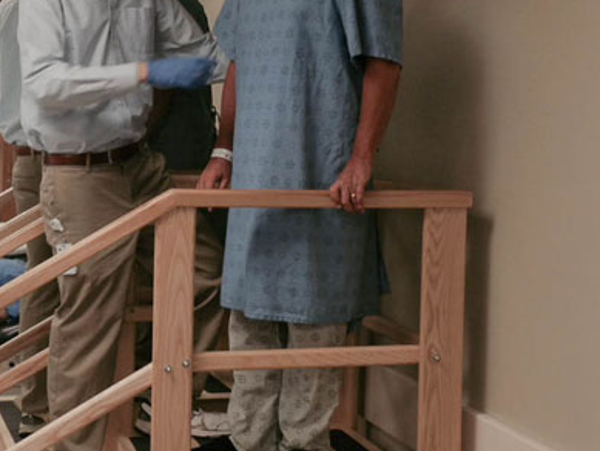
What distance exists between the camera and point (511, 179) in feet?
8.08

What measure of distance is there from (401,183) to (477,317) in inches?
20.9

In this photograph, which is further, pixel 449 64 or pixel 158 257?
pixel 449 64

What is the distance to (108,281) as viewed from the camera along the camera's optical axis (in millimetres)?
2561

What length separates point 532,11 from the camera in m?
2.38

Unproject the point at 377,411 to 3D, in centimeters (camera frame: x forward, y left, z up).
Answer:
(301, -22, -53)

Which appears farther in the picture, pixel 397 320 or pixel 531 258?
pixel 397 320

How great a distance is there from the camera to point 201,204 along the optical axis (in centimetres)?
221

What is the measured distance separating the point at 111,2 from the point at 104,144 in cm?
38

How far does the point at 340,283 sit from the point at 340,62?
51 cm

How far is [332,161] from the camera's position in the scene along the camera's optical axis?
2.45m

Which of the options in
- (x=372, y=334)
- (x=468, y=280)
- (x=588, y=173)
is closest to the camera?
(x=588, y=173)

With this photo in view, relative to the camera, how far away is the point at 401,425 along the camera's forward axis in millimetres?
2883

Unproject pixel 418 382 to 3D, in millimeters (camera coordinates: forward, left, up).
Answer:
(2532, -280, -373)

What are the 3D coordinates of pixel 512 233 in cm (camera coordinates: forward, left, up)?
(246, -49, -2)

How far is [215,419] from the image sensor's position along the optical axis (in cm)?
303

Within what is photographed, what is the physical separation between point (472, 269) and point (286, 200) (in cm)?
59

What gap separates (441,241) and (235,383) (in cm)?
61

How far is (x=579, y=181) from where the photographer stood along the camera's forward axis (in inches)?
87.7

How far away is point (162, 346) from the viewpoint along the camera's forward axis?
2.22 metres

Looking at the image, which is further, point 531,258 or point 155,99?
point 155,99

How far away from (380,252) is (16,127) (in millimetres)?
1110

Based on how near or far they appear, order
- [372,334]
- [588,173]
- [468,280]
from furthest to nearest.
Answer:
[372,334] > [468,280] > [588,173]
